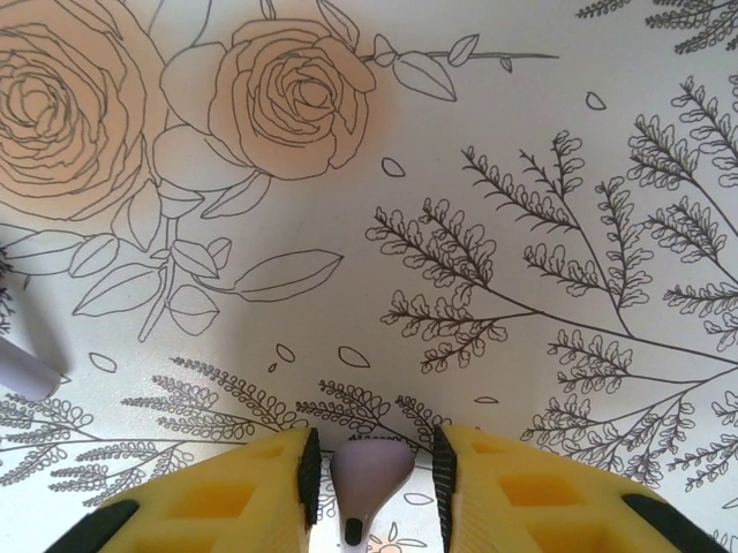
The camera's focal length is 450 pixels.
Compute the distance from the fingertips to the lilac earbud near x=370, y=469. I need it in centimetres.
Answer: about 0.5 cm
